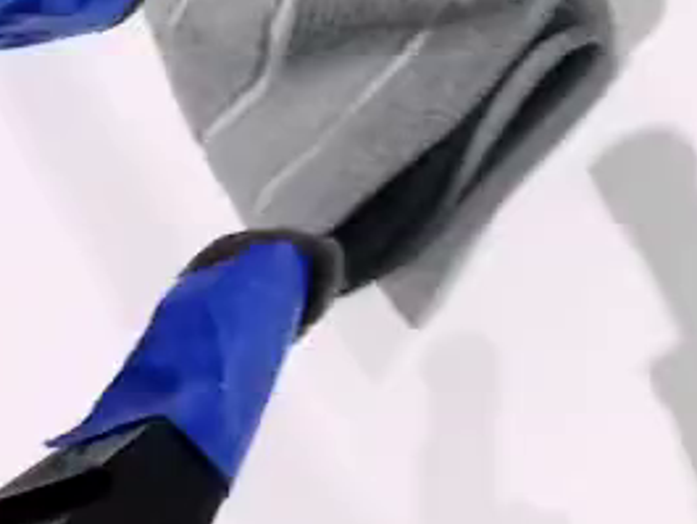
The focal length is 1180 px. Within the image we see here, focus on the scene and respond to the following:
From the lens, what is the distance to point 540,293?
0.218 m

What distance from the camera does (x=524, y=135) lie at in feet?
0.702

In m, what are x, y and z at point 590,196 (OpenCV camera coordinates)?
(0.042, -0.011, 0.206)

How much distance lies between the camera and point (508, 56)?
0.628ft

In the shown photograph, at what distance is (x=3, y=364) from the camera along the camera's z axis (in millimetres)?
387

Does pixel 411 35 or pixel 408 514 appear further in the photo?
pixel 408 514

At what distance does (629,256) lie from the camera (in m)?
0.202

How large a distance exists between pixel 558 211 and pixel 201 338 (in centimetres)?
10.8

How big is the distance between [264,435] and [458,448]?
0.063 m

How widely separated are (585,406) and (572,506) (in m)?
0.019

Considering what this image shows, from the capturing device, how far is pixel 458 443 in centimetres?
23.9

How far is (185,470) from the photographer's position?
0.104 m

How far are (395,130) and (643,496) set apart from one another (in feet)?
0.248

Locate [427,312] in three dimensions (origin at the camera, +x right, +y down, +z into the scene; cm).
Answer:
(1.6, 1.0, 24.0)

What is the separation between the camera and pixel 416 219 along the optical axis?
0.215m

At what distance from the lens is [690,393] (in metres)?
0.197

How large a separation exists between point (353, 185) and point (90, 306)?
0.488 ft

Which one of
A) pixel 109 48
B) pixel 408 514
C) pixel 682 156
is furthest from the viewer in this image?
pixel 109 48

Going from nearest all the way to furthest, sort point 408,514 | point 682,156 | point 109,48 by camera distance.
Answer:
point 682,156 < point 408,514 < point 109,48

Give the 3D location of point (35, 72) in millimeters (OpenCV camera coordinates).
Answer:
(-91, -55, 343)

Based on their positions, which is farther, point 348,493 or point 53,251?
point 53,251

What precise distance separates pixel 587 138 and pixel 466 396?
60mm

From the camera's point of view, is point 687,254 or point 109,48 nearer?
point 687,254
